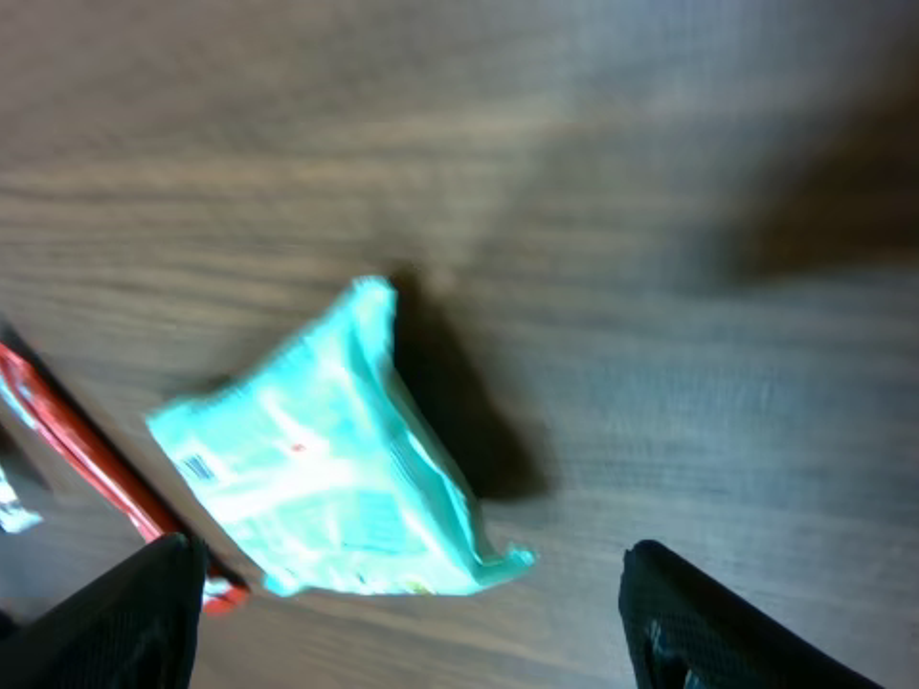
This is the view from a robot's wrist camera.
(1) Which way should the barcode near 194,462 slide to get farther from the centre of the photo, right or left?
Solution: Left
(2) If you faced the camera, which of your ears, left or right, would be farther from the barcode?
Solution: Left
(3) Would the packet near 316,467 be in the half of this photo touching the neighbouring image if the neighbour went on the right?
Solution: No
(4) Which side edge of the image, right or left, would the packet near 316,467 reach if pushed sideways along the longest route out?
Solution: Right
